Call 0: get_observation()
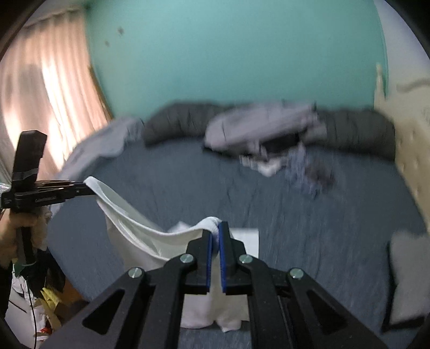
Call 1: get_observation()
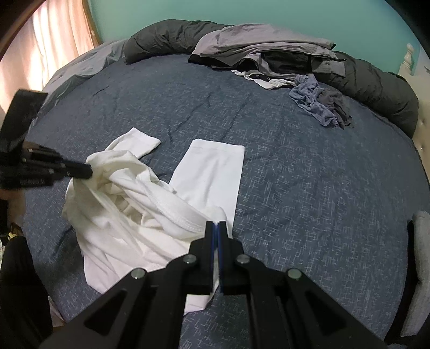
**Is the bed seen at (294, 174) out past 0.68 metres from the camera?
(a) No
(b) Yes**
a

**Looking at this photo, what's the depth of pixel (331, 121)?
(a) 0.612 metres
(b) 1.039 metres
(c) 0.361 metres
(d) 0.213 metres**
c

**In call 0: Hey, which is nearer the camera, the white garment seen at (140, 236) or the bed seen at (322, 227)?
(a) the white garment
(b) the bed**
a

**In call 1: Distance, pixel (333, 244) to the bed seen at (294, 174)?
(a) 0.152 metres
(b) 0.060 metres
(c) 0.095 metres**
a

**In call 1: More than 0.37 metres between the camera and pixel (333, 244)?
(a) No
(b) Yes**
a

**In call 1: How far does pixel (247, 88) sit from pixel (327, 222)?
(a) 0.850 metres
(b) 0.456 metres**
b

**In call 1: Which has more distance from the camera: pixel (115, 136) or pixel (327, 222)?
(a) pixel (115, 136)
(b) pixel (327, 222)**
a

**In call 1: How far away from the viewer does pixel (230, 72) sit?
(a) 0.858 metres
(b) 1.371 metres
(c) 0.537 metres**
c

